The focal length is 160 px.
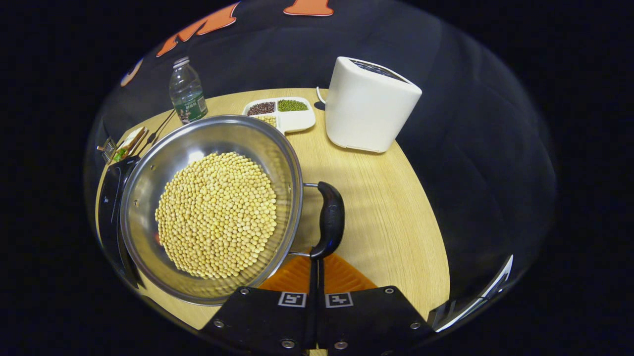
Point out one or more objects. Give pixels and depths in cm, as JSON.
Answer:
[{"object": "bean-filled round steel pot", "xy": [210, 205], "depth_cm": 19.3}]

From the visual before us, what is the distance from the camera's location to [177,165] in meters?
0.205

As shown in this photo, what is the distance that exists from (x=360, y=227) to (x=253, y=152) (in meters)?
0.200

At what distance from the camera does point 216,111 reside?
1.157 feet

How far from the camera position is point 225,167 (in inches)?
8.77

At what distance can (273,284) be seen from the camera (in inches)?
3.36

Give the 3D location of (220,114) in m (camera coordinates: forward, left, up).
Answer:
(0.345, 0.258, 0.246)

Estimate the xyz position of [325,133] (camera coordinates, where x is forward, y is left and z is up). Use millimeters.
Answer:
(328, -25, 146)

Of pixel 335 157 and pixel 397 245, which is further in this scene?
pixel 335 157

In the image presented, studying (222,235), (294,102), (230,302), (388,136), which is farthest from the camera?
(294,102)

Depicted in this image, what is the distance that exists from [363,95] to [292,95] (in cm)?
33.3

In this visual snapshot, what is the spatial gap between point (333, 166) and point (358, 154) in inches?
2.62

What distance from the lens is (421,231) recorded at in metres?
0.225

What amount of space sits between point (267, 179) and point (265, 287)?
0.168 metres

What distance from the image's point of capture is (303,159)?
0.282 meters

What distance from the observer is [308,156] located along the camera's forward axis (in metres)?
0.288

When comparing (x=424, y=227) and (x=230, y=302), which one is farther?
(x=424, y=227)

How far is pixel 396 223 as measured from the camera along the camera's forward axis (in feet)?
0.751
